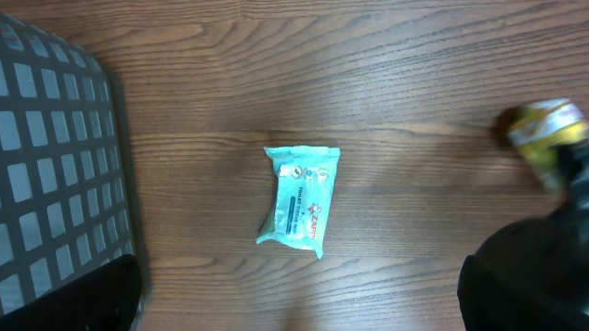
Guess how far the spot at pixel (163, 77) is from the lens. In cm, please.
35.3 cm.
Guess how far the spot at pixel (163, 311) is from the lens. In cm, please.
41.0 cm.
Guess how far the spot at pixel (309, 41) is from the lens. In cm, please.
33.1 cm.
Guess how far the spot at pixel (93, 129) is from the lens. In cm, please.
29.1 cm.
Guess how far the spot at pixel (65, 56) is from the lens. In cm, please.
26.5 cm.
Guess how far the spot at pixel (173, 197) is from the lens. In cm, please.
37.9 cm.
